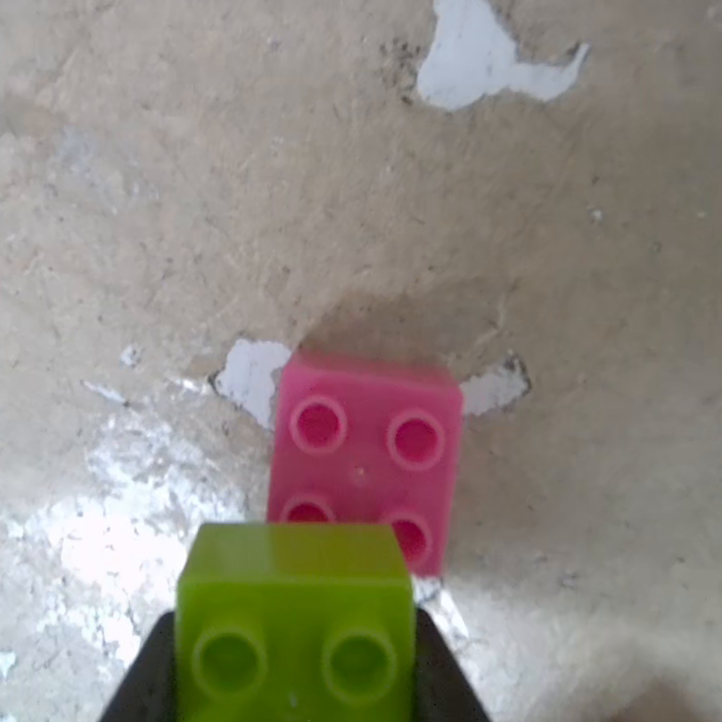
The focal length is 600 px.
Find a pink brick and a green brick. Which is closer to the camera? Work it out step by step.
Pink brick: at (371, 422), depth ≈ 10.3 cm
Green brick: at (293, 596), depth ≈ 8.0 cm
Compare the depths: 8.0 < 10.3
Closer to the camera: green brick
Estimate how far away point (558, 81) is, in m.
0.114
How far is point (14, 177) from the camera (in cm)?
12.9
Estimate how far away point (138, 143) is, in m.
0.125
